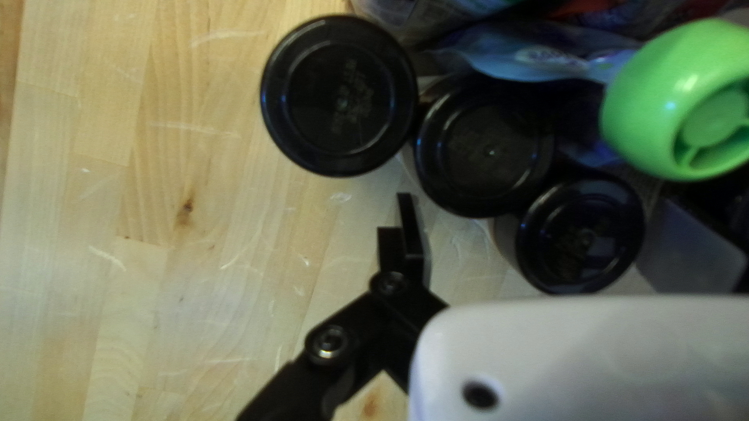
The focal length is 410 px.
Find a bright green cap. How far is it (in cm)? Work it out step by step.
Location: (671, 101)
Endpoints: (674, 28), (674, 181)
Size in pixels = 181 - 28 = 153 px
Actual size ≈ 3.2 cm
Depth = focal length · actual size / size in pixels = 410 · 3.2 / 153 = 8.6 cm
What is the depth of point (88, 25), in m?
0.20
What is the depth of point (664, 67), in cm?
8.3
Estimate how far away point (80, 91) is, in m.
0.21
